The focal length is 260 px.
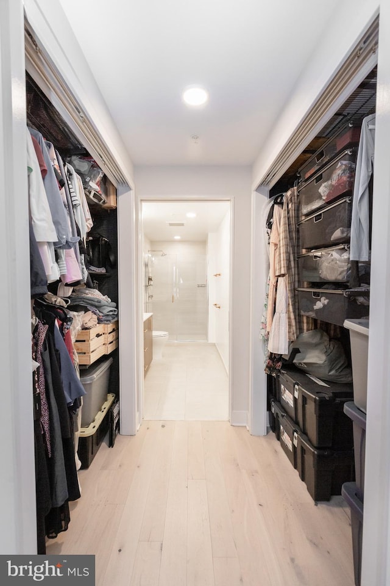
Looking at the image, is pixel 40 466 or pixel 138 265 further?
pixel 138 265

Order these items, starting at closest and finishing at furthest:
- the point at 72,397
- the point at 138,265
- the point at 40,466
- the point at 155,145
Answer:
1. the point at 40,466
2. the point at 72,397
3. the point at 155,145
4. the point at 138,265

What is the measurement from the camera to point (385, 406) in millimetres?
762

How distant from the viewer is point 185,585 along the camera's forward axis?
1.13 metres

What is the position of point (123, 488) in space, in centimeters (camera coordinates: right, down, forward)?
(-46, 124, 168)

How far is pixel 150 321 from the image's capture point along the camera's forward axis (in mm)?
4191

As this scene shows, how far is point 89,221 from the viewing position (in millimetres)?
1702

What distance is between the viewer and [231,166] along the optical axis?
7.76ft

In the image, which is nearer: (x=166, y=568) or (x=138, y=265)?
(x=166, y=568)

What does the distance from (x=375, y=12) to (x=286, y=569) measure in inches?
84.7

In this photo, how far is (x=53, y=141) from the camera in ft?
5.39

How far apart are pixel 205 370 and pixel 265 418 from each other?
1.68 metres

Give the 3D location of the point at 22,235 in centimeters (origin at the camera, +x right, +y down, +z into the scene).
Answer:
(-50, -17, 77)

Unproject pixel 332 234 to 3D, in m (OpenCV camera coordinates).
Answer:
(0.74, -0.31, 1.42)

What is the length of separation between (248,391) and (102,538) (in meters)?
1.50

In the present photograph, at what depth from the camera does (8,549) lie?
72 centimetres

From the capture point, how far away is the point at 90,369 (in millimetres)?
1979

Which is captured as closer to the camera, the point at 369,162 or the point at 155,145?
the point at 369,162

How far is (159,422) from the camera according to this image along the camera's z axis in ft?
8.18

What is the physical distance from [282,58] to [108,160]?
1130mm

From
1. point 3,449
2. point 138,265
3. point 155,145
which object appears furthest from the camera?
point 138,265

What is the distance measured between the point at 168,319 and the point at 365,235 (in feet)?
16.7

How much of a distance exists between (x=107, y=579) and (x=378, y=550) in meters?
1.10
